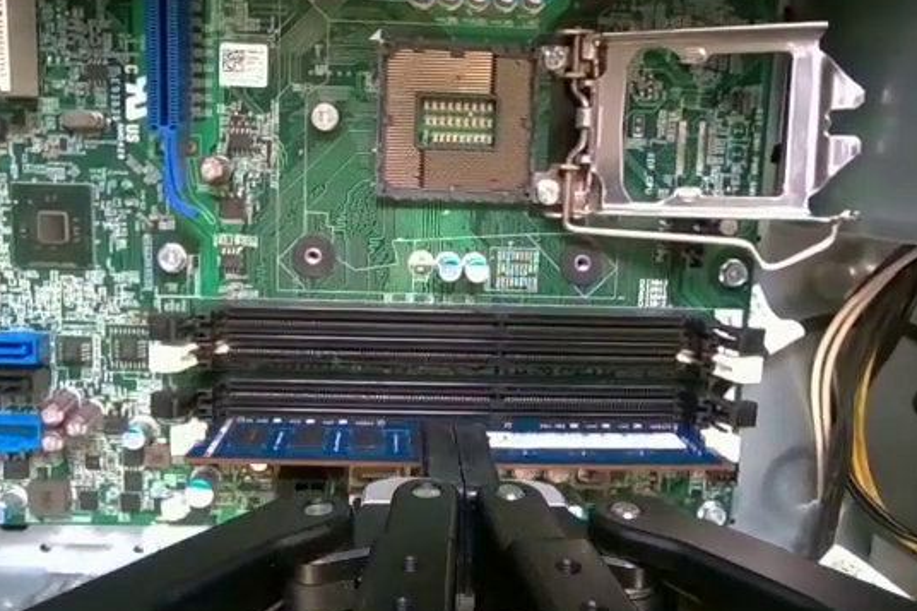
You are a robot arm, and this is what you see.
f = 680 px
In camera directions, the CPU socket near 457,117 must be moved to the green motherboard near 301,216 by 0.04 m to the left, 0.03 m down and 0.00 m forward.
Given the location of the CPU socket near 457,117, the move that brings the ram near 312,442 there in camera terms is 0.04 m to the right, 0.09 m up and 0.01 m forward.
